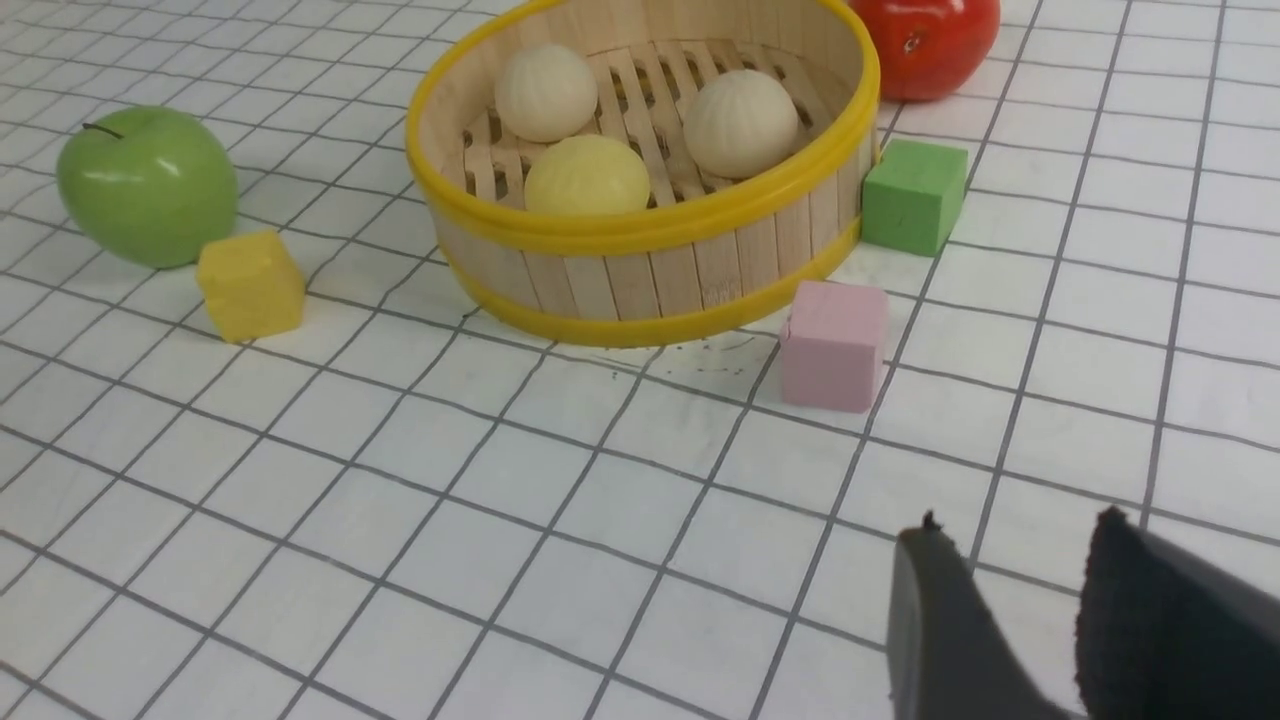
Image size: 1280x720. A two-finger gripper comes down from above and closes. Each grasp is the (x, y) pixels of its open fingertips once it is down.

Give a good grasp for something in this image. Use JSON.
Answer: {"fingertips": [[203, 314], [324, 285]]}

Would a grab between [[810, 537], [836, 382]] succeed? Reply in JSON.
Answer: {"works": false, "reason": "finger_hits_object"}

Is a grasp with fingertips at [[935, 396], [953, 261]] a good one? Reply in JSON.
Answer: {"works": false, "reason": "misses"}

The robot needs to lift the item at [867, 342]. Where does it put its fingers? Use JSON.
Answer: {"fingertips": [[762, 355], [913, 371]]}

